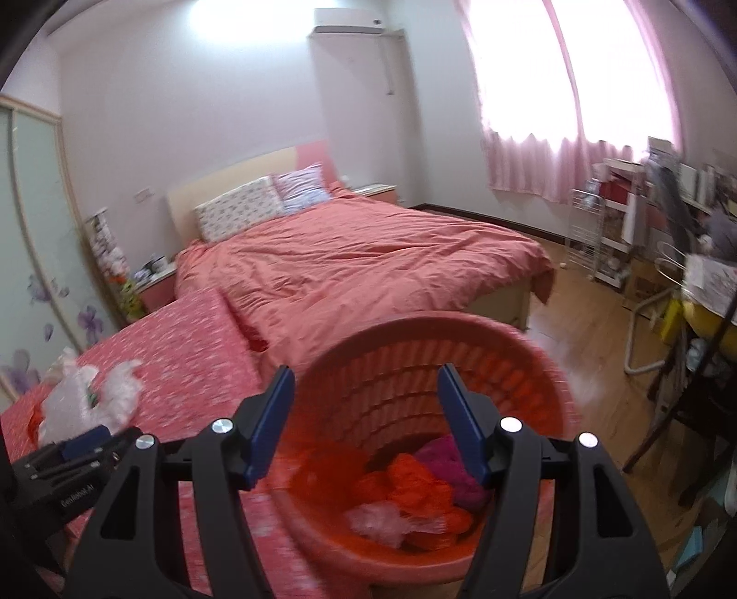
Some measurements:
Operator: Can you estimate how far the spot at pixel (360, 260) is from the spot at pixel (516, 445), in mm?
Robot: Around 1103 millimetres
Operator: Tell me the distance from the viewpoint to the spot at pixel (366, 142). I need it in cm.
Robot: Around 264.6 centimetres
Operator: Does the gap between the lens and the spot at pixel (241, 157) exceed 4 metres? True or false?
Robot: False
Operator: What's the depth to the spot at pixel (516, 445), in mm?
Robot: Around 63 millimetres
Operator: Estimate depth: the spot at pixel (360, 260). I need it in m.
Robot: Around 1.144 metres
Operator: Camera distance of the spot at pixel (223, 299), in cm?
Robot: Around 50.4 centimetres
